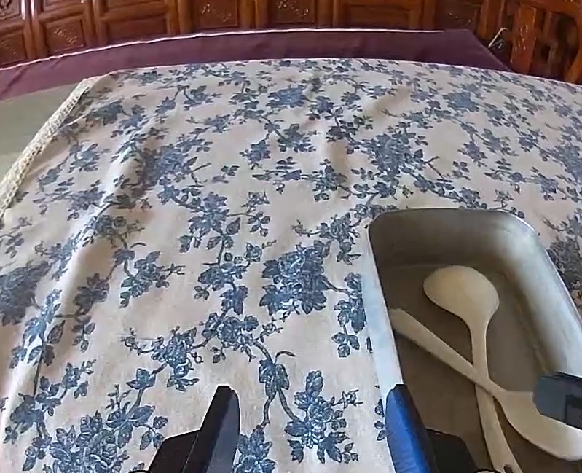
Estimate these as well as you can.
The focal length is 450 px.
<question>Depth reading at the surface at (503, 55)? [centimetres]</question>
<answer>Around 105.6 cm.</answer>
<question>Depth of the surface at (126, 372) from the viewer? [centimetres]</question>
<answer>Around 26.5 cm.</answer>
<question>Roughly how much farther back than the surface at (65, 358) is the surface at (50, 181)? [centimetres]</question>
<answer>Around 16.1 cm.</answer>
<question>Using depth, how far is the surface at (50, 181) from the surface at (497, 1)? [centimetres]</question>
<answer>Around 124.2 cm.</answer>
